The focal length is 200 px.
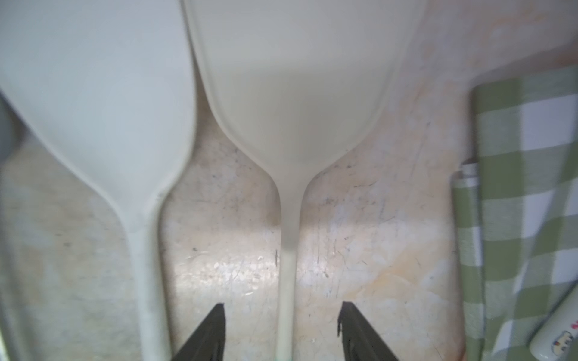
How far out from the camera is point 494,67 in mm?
118

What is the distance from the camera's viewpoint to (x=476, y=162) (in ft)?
0.417

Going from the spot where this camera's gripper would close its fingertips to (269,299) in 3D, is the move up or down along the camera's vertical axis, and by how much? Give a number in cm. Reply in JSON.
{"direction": "down", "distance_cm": 2.0}

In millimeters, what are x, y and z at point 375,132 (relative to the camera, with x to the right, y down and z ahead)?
(55, -34, 123)

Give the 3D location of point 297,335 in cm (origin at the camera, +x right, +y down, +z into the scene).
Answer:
(0.9, 9.9, 15.0)

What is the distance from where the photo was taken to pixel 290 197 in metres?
0.125

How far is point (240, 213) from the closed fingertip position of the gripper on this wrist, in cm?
5.9

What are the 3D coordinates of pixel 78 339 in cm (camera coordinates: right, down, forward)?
(-14.8, 9.8, 14.4)

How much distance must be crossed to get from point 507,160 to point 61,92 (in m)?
0.231

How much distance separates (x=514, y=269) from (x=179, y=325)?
22.6 centimetres

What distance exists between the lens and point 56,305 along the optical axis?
0.138 meters

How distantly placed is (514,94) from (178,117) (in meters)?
0.182

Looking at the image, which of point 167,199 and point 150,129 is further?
point 167,199

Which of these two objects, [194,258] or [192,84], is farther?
[194,258]

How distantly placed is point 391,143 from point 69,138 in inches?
6.82

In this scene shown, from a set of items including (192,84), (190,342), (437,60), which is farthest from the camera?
(437,60)

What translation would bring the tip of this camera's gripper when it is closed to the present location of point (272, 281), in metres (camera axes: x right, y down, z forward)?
(-0.010, 0.007, 0.045)

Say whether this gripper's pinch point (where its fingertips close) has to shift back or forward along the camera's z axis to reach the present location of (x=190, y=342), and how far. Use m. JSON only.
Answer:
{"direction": "back", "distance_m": 0.026}

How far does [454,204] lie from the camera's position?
13.2cm

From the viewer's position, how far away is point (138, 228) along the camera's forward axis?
118 millimetres

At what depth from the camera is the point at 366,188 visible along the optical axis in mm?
129

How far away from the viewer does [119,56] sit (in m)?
0.082

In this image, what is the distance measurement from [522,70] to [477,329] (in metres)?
0.153

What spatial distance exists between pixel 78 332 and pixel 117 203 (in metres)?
0.105

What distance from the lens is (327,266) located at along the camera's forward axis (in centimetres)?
13.9

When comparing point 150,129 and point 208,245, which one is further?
point 208,245

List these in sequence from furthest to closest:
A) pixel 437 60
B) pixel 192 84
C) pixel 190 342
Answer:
pixel 437 60 > pixel 192 84 > pixel 190 342
